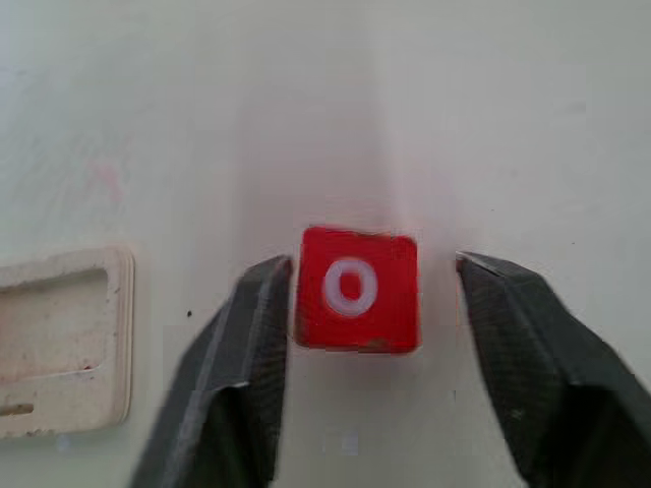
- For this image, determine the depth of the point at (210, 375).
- 62 mm
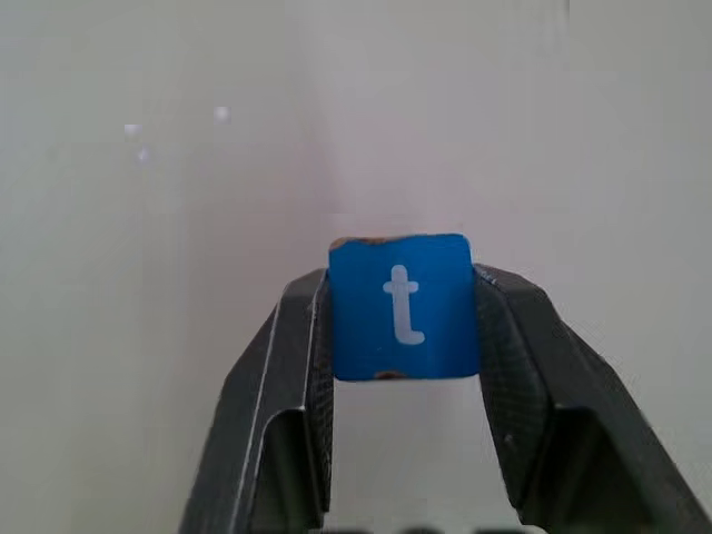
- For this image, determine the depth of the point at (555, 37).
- 154 mm
